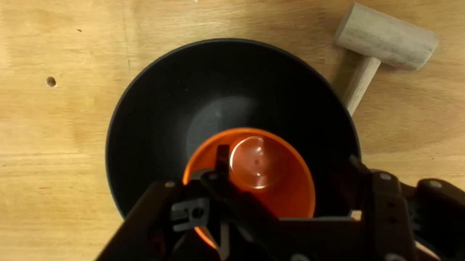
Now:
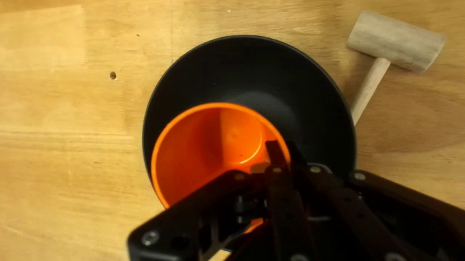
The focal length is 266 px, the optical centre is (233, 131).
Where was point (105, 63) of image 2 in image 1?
[39, 67]
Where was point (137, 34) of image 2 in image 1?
[78, 29]
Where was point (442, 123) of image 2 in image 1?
[427, 120]
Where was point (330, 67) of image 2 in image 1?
[315, 66]
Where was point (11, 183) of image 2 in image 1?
out of view
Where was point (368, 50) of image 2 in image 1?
[359, 48]
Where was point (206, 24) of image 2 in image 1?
[168, 17]
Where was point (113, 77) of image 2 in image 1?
[52, 83]
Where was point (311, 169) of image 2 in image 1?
on the gripper
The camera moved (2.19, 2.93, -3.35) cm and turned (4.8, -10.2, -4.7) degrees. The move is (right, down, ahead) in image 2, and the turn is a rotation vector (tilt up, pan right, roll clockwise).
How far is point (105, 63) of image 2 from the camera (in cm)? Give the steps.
Same point in image 1: (39, 67)
Lens distortion: small
Without the rotation = (39, 67) rotated by (-4.8, 10.2, 4.7) degrees = (110, 83)
Disparity in y = 83 - 63 = 20 px
Pixels from centre = 83 - 131 = -48 px
Depth = (focal length * move down - pixels from centre * move ahead) / disparity = (266 * 2.93 - (-48) * (-3.35)) / 20 = (779.38 - 160.8) / 20 = 618.58 / 20 = 30.9 cm
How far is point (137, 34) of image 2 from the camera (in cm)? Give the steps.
Same point in image 1: (78, 29)
Lens distortion: small
Without the rotation = (78, 29) rotated by (-4.8, 10.2, 4.7) degrees = (146, 51)
Disparity in y = 51 - 34 = 17 px
Pixels from centre = 51 - 131 = -80 px
Depth = (focal length * move down - pixels from centre * move ahead) / disparity = (266 * 2.93 - (-80) * (-3.35)) / 17 = (779.38 - 268) / 17 = 511.38 / 17 = 30.1 cm
